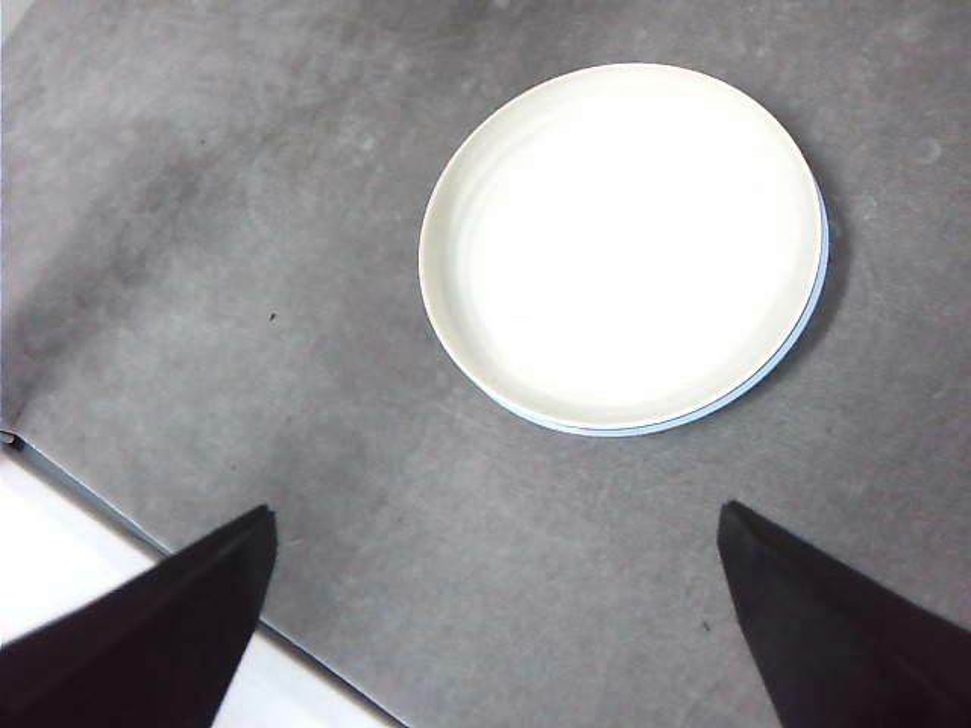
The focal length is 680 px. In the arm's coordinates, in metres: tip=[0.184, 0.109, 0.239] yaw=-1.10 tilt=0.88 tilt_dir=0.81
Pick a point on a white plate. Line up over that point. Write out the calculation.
White plate: at (622, 244)
Where the gripper would land: (674, 623)
Gap right in the image: about -0.006 m
Gap up in the image: about 0.194 m
Image right, in the arm's axes = (cos(yaw), sin(yaw)) = (cos(-1.10), sin(-1.10)) = (0.454, -0.891)
Image up, in the arm's axes = (-sin(yaw), cos(yaw)) = (0.891, 0.454)
Move = gap right * image right + gap up * image up = -0.006 * (0.454, -0.891) + 0.194 * (0.891, 0.454) = (0.170, 0.093) m
New position = tip + move = (0.184, 0.109) + (0.170, 0.093) = (0.354, 0.202) m
Distance to move = sqrt(0.170^2 + 0.093^2) = 0.194 m
Lined up before moving (within 0.02 m)? 0.194 >= 0.02, so no
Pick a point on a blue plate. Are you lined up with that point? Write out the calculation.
Blue plate: at (815, 296)
Where the gripper would land: (674, 623)
Gap right in the image: about 0.081 m
Gap up in the image: about 0.138 m
Image right, in the arm's axes = (cos(yaw), sin(yaw)) = (cos(-1.10), sin(-1.10)) = (0.454, -0.891)
Image up, in the arm's axes = (-sin(yaw), cos(yaw)) = (0.891, 0.454)
Move = gap right * image right + gap up * image up = 0.081 * (0.454, -0.891) + 0.138 * (0.891, 0.454) = (0.160, -0.010) m
New position = tip + move = (0.184, 0.109) + (0.160, -0.010) = (0.344, 0.099) m
Distance to move = sqrt(0.160^2 + (-0.010)^2) = 0.160 m
Lined up (within 0.02 m)? 0.160 >= 0.02, so no
